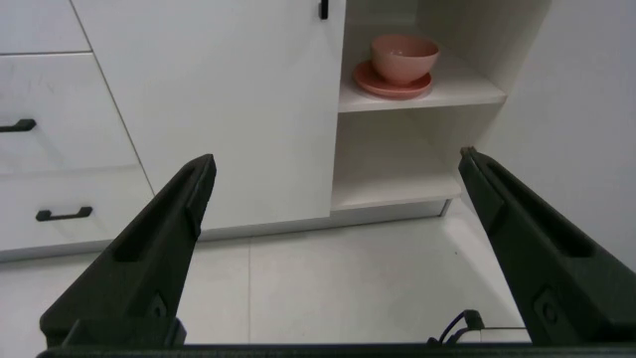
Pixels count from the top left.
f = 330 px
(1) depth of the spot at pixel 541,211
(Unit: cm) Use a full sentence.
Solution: The range from the camera to the spot at pixel 541,211 is 9.3 centimetres.
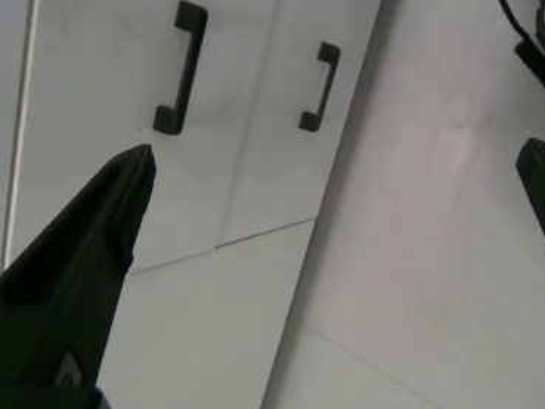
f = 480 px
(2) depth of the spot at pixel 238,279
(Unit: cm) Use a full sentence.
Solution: The range from the camera to the spot at pixel 238,279 is 56.1 centimetres.
